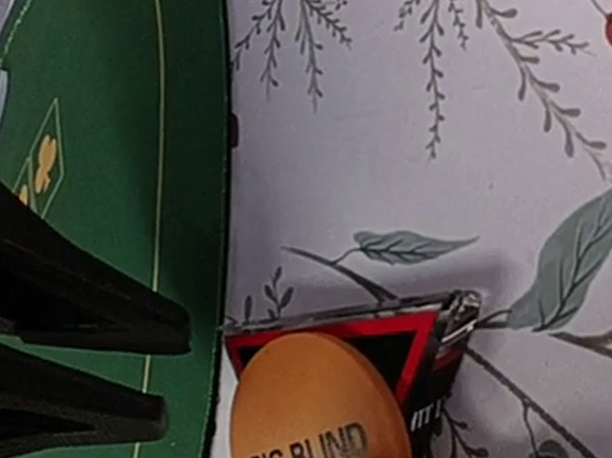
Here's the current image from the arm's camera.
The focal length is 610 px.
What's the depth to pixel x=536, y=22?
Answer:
9.8 centimeters
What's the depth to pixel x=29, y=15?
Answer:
38.7 centimeters
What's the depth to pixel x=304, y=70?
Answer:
14.5 centimeters
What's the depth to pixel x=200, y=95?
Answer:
17.8 centimeters
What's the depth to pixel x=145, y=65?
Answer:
21.3 centimeters
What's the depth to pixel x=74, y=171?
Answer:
25.7 centimeters
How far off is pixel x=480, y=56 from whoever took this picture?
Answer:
10.7 centimeters
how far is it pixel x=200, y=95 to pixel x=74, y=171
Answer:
10.7 centimeters
